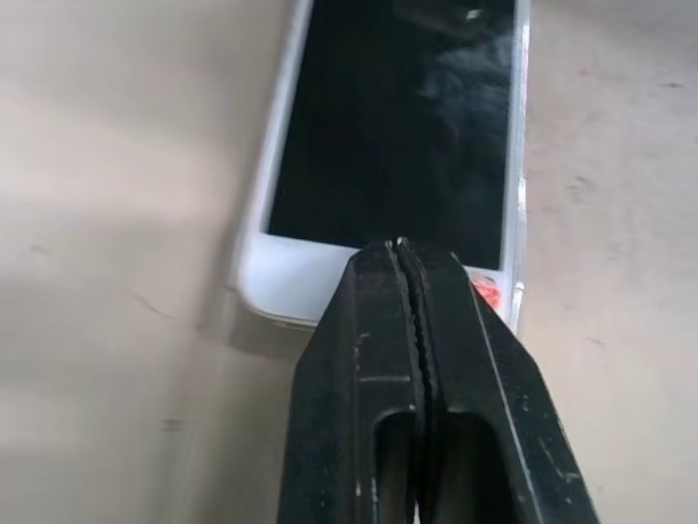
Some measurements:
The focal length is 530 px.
Query: How far apart are the surface at column 531, row 118 and the surface at column 468, row 364 in real space, point to point in cm? Round it. Spell it out.
Result: nine centimetres
Query: How far apart are the surface at column 129, row 210 and the surface at column 559, row 258 in real space, point to point in cm? Round it. Spell it out.
Result: nine centimetres
Query: How far apart are the surface at column 55, row 31 and the surface at column 186, row 437 in real space, point to point in cm? Round it. Spell it out.
Result: eleven centimetres
Query: what depth is the surface at column 618, row 298 at
I need it in cm. Round it. Spell it out.
Result: eleven centimetres
Query: Quick one: depth of the surface at column 186, row 437 in cm? Round it. Spell it out.
Result: ten centimetres
Query: What's the camera depth reading for the surface at column 559, row 258 in cm? Round it. Spell it out.
Result: twelve centimetres
Query: Work out how much farther the surface at column 55, row 31 lies from the camera than the surface at column 468, row 364 does. I need it in cm. Round it. Spell it out.
Result: seven centimetres
Query: From this vantage point, how far off is the surface at column 129, row 210 in cm? Round it. Spell it out.
Result: eleven centimetres
